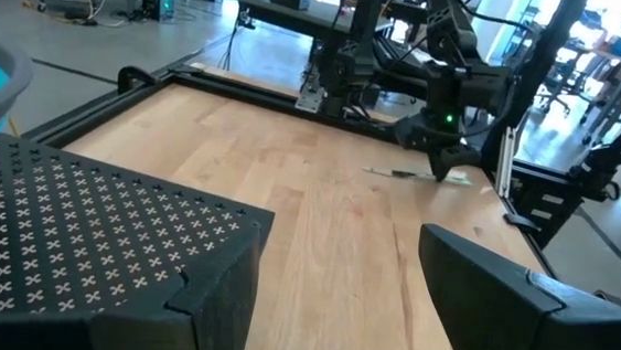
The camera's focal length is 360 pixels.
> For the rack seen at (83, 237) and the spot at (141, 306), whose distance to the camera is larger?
the rack seen at (83, 237)
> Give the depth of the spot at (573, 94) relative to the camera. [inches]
169.3 in
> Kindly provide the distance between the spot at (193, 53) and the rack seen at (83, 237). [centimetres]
402.4 cm
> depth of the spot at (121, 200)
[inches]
9.5 in
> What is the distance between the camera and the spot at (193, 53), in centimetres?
382.4 cm
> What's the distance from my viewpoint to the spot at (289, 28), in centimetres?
120.0 cm
